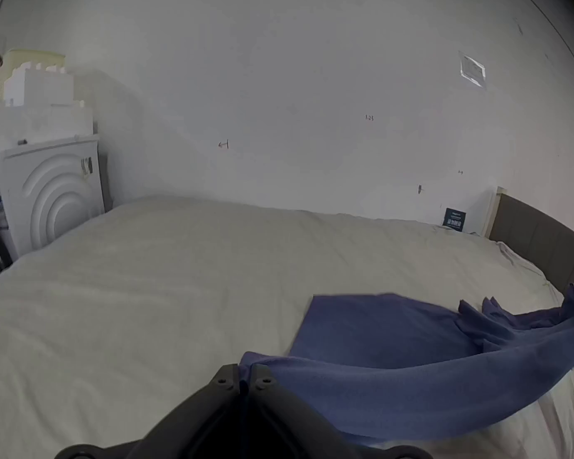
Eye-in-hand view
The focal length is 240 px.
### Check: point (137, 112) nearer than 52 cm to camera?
No

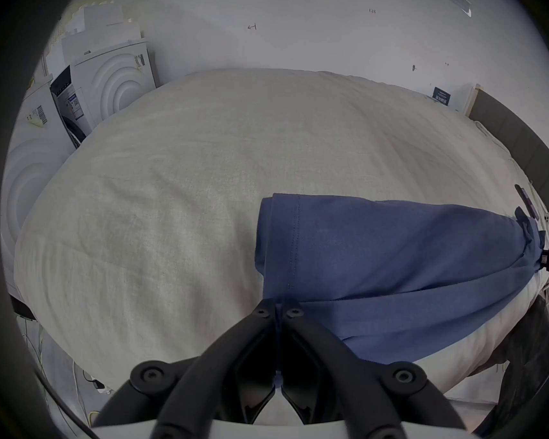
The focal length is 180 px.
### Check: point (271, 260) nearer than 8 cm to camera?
No

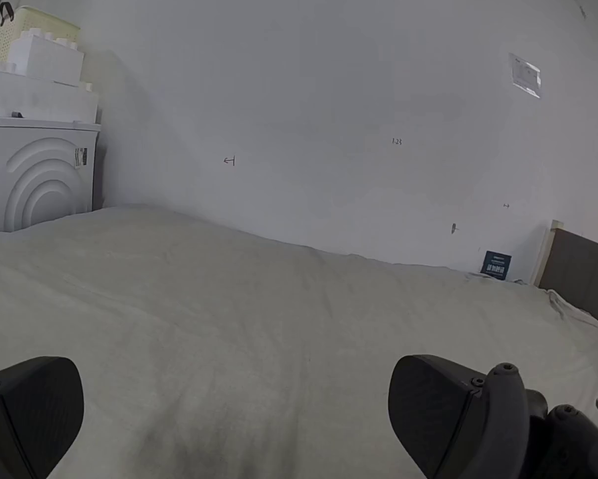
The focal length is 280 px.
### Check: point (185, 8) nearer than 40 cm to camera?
No

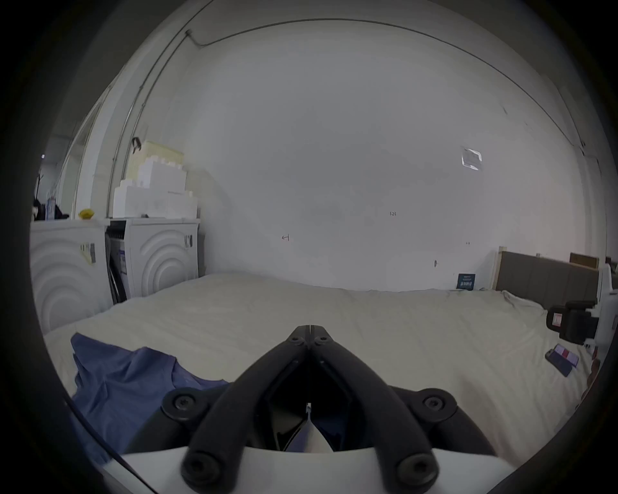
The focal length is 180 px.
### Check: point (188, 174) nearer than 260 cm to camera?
Yes

